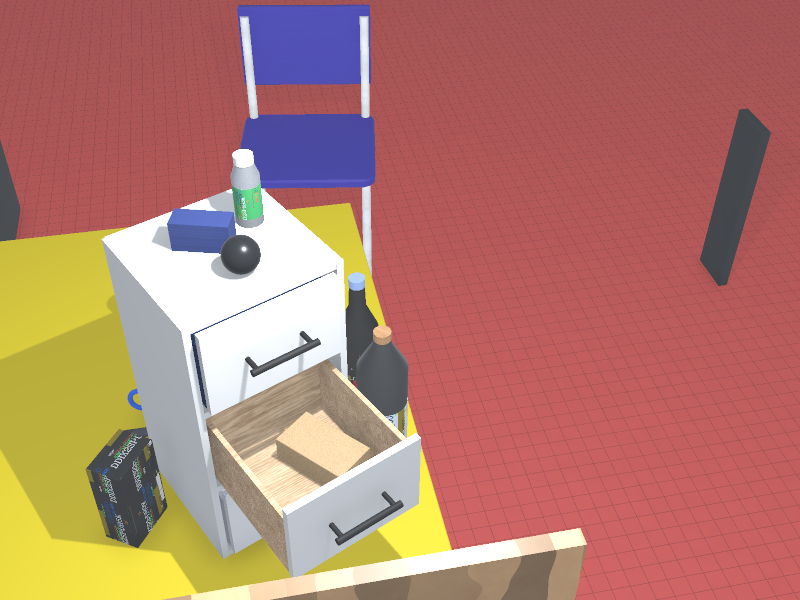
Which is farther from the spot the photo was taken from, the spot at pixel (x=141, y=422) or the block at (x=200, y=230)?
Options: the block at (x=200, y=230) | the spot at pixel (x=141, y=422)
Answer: the spot at pixel (x=141, y=422)
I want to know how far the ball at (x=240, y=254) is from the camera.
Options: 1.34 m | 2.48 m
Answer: 1.34 m
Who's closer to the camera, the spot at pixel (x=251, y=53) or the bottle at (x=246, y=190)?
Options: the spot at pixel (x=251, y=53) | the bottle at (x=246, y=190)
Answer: the bottle at (x=246, y=190)
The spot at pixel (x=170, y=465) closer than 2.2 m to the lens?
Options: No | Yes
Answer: Yes
